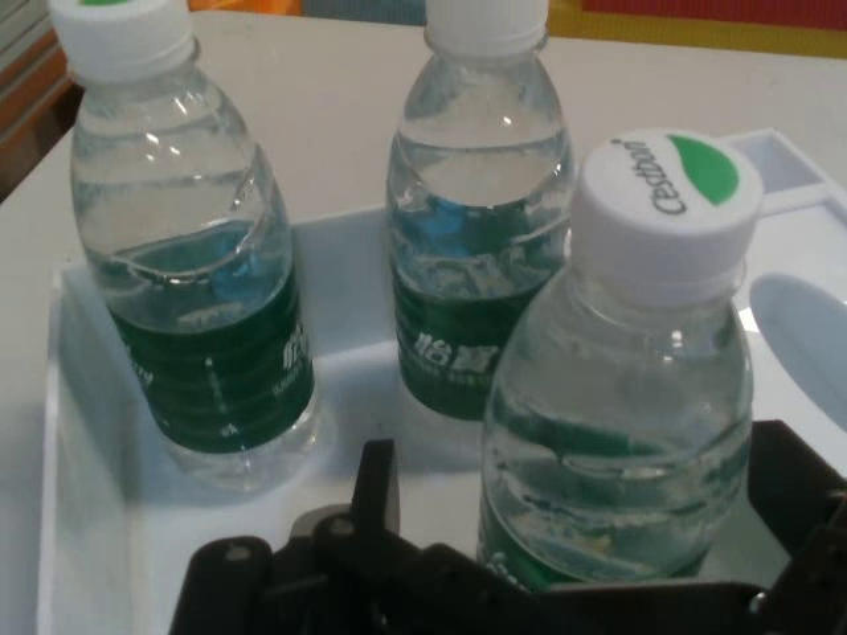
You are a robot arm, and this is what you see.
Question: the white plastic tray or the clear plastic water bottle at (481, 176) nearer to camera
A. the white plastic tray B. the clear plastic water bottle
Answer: B

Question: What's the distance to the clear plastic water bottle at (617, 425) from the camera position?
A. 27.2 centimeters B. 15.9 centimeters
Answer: B

